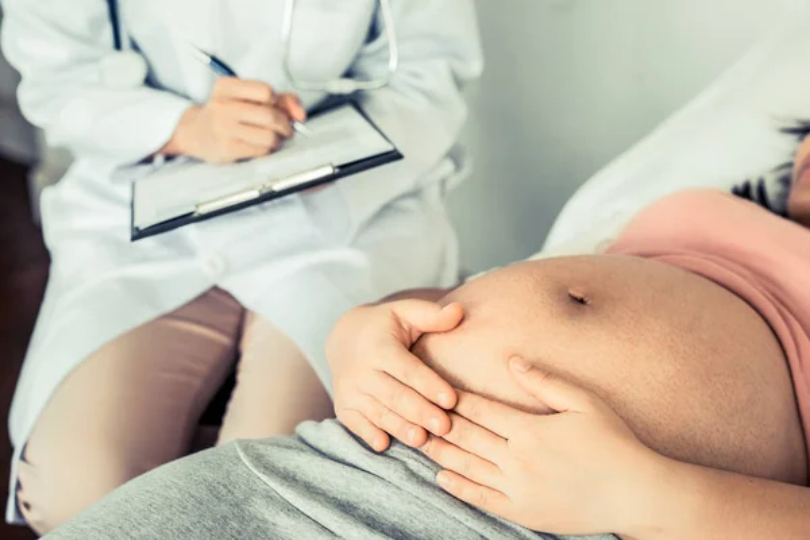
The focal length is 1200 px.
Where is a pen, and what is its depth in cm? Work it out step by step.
Position in the image: (231, 73)
Opposite edges: (186, 43), (311, 134)
Span in pixels = sqrt((311 - 186)^2 + (134 - 43)^2) = 155 px
Physical span ≈ 13.0 cm
Depth = focal length * physical span / span in pixels = 1200 * 13.0 / 155 = 100.6 cm
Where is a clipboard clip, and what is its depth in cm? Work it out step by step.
Position in the image: (266, 189)
Opposite edges: (195, 211), (336, 168)
Span in pixels = sqrt((336 - 195)^2 + (211 - 168)^2) = 147 px
Physical span ≈ 11.8 cm
Depth = focal length * physical span / span in pixels = 1200 * 11.8 / 147 = 96.3 cm
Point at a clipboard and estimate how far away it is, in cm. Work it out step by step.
Position in the image: (261, 176)
Opposite edges: (131, 213), (382, 132)
Span in pixels = sqrt((382 - 131)^2 + (213 - 132)^2) = 264 px
Physical span ≈ 21.6 cm
Depth = focal length * physical span / span in pixels = 1200 * 21.6 / 264 = 98.2 cm
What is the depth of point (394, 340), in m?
0.851
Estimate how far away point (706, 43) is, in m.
1.242
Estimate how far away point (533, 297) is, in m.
0.882
